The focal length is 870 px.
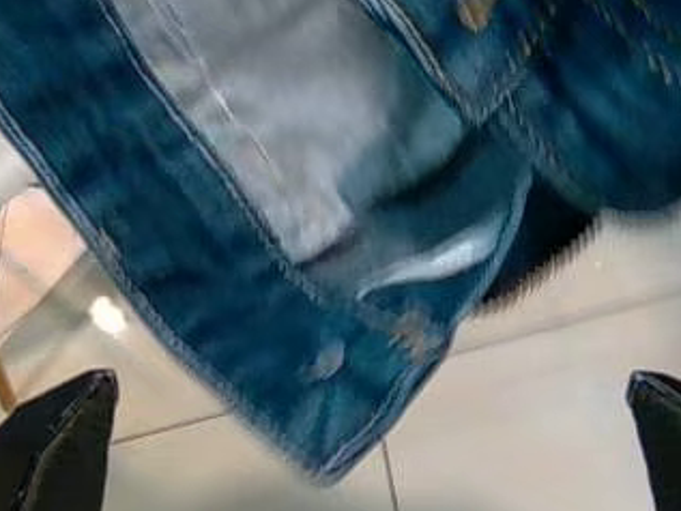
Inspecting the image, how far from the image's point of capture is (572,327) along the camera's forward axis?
2.983 feet

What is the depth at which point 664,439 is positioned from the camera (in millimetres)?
104

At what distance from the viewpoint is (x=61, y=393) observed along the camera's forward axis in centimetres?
10.4

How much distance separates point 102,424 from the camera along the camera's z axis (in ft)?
0.347
